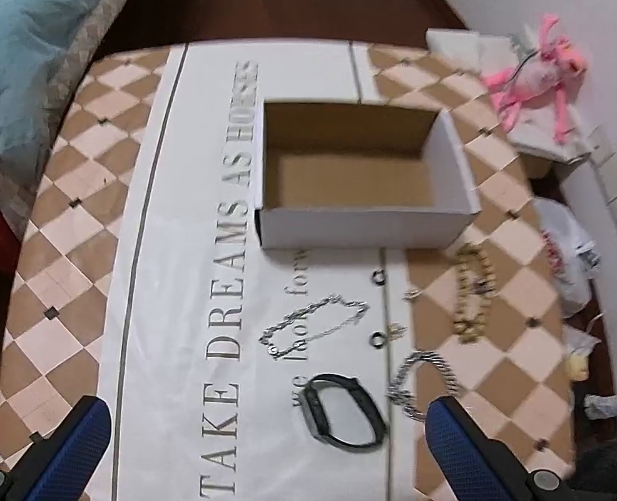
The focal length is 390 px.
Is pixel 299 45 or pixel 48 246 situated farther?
pixel 299 45

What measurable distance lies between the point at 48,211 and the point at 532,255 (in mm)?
515

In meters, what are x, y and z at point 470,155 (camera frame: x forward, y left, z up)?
(0.405, -0.186, 0.111)

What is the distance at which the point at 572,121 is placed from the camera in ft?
2.459

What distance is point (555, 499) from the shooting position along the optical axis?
2.23 inches

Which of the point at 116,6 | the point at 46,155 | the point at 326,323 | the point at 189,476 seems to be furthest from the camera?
the point at 116,6

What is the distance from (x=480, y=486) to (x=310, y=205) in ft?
0.996

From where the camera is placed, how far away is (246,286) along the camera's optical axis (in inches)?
12.69

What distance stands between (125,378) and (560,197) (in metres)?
1.051

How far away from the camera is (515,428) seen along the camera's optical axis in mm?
282

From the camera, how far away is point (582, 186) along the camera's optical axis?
0.776 m

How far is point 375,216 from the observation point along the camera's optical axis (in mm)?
291

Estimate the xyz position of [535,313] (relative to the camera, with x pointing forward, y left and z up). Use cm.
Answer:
(32.9, -22.7, -5.5)

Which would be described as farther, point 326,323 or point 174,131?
point 174,131

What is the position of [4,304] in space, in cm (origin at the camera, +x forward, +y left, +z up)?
(73.5, 75.7, -12.0)

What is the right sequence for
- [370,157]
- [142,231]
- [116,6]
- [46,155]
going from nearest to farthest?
[142,231]
[370,157]
[46,155]
[116,6]

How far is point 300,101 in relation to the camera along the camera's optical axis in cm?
33.1

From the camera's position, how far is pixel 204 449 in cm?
26.2

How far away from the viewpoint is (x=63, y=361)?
279mm

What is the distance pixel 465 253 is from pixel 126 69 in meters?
0.478

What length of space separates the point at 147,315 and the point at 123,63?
372 millimetres

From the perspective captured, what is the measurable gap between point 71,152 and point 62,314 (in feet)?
0.656

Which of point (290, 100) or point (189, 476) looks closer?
point (189, 476)
